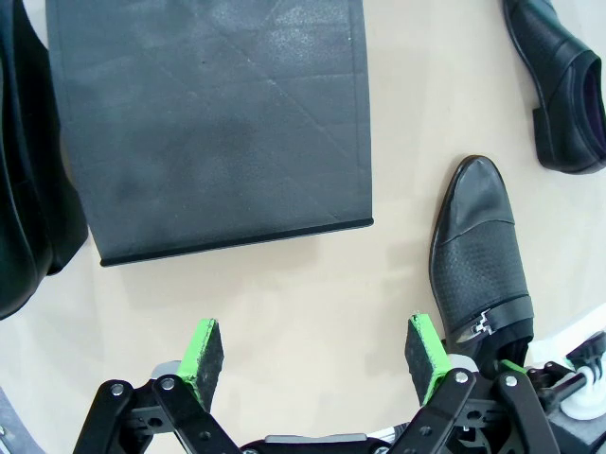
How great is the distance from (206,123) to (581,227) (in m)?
0.491

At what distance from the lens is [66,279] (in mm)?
285

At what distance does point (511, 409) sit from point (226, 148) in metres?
0.207

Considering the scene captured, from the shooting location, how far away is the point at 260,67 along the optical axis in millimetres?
197

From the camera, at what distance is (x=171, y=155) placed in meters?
0.211

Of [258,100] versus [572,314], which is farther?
[572,314]

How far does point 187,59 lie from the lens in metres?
0.186

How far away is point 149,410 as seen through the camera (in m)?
0.087

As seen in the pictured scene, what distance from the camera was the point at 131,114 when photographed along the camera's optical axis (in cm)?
19.3

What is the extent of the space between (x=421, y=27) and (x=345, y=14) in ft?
0.498

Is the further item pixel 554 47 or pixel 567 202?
pixel 567 202

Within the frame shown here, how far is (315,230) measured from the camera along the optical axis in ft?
0.822

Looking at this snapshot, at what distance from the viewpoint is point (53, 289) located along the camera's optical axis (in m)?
0.285

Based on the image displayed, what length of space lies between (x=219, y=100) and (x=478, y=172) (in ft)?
0.805

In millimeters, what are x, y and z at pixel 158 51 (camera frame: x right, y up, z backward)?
(-90, 112, -180)

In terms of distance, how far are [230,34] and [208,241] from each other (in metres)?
0.143

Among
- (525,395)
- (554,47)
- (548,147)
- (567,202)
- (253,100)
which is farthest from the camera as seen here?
(567,202)

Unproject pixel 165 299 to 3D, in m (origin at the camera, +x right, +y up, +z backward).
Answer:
(-0.132, -0.066, -0.305)

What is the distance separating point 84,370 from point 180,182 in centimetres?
26.4

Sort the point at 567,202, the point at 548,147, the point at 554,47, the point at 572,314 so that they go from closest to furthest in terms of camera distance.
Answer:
the point at 554,47
the point at 548,147
the point at 567,202
the point at 572,314

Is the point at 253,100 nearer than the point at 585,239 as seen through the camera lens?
Yes

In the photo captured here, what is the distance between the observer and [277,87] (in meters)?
0.205

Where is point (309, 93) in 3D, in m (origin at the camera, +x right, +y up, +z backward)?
(0.004, 0.089, -0.209)
